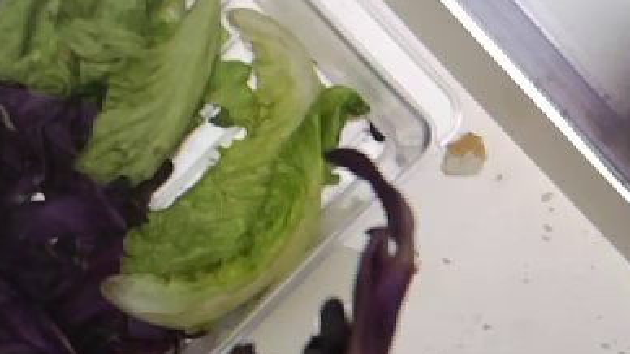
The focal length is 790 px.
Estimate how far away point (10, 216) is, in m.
0.26
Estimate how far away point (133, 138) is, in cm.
26.0
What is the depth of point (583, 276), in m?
0.29
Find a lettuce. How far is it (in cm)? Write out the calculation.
Pixel: (207, 252)
Endpoints: (177, 327), (306, 54)
Apparent span = √((306 − 177)² + (327 − 54)²) = 302 px
Real span ≈ 10.0 cm
Depth = focal length × real span / apparent span = 790 × 10.0 / 302 = 26.2 cm
